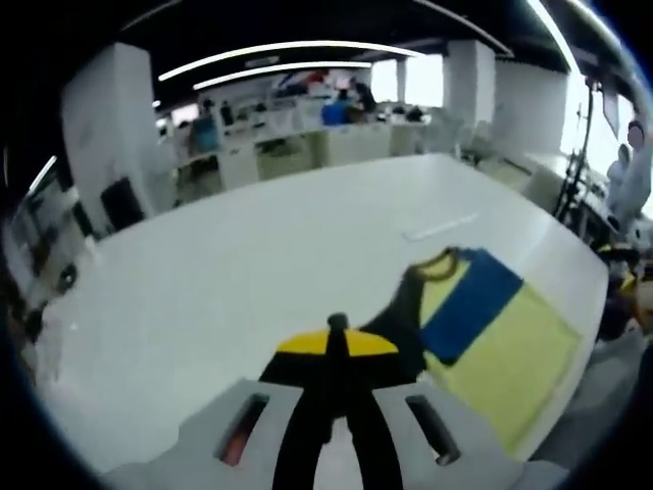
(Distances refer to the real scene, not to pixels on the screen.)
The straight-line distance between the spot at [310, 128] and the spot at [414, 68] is 4.47 m.
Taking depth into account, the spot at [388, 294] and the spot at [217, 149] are 2.09 m apart.
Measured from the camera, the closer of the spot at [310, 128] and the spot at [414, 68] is the spot at [310, 128].
